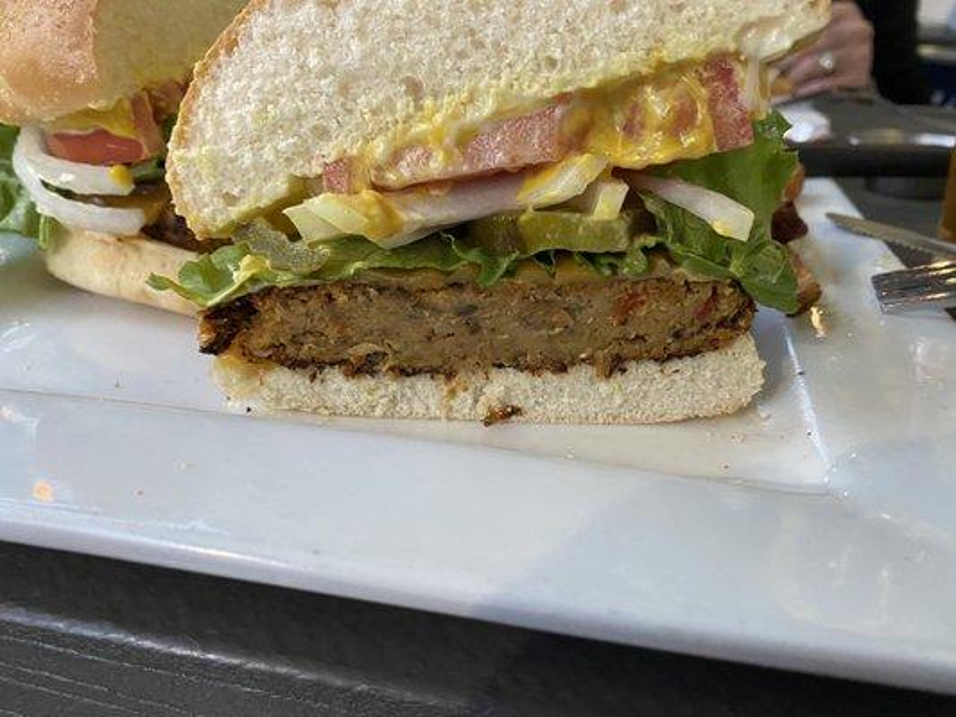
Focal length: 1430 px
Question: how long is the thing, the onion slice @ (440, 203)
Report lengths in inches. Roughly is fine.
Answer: Best guess, 2 inches.

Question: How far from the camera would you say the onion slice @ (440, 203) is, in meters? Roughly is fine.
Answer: It's about 0.27 meters away.

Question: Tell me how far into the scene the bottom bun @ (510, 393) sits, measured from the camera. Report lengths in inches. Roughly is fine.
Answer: The depth is 11 inches.

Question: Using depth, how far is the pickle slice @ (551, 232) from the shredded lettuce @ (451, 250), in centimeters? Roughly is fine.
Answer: Around 2 centimeters, point to point.

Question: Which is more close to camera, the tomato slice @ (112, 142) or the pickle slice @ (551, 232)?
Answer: The pickle slice is in front.

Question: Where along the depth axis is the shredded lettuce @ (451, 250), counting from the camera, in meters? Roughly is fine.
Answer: Estimated at 0.28 meters.

